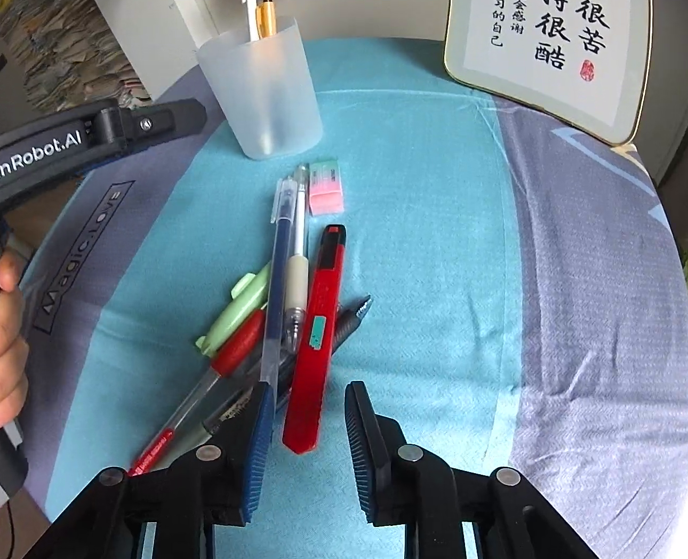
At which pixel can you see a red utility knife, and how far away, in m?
(317, 336), 0.139 m

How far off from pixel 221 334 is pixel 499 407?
13.6 cm

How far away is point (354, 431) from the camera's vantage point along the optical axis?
95 mm

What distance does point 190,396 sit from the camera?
14.3 cm

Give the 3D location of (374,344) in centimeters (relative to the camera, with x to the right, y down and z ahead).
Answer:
(1.4, 3.0, 15.0)

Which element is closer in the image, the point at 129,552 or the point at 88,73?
the point at 129,552

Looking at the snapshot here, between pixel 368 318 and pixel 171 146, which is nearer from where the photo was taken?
pixel 368 318

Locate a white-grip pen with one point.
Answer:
(296, 256)

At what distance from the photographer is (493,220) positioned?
0.587 ft

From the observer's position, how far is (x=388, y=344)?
0.490ft

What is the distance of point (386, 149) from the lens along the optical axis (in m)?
0.221

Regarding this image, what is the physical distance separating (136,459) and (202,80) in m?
0.445

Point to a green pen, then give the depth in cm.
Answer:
(239, 310), 15.8 cm

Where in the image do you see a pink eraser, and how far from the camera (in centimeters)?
(326,190), 19.3 centimeters

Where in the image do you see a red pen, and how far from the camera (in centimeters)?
(207,384), 14.4 centimeters

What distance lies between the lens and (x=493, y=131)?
221mm

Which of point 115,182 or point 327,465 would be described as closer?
point 327,465

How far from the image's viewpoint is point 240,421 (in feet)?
0.287

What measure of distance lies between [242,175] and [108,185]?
0.171 meters

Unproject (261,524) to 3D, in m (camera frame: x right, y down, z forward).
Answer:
(-0.034, 0.108, 0.112)

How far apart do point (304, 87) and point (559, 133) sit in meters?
0.208

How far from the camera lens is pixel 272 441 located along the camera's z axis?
132mm
